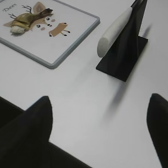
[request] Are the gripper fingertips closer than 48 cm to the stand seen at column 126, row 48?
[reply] Yes
